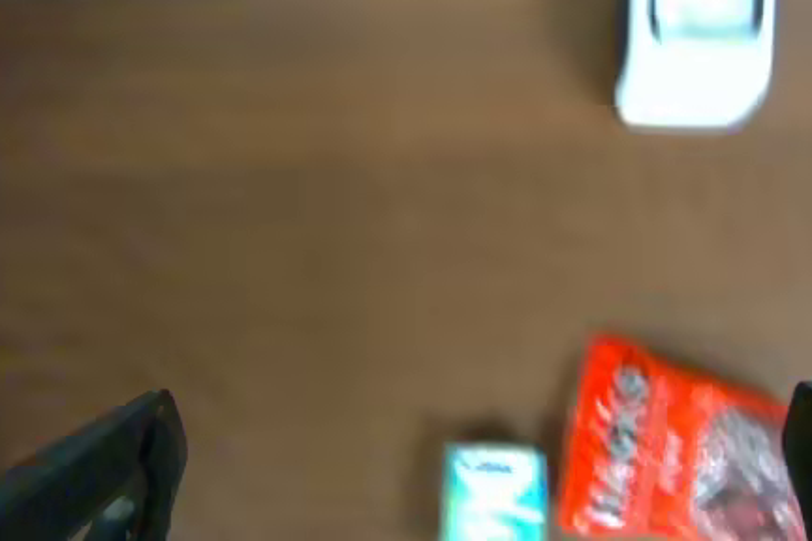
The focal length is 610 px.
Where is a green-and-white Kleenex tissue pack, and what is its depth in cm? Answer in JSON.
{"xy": [493, 502], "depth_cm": 34.3}
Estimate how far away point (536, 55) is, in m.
0.446
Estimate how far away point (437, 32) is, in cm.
44.8
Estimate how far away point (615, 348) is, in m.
0.388
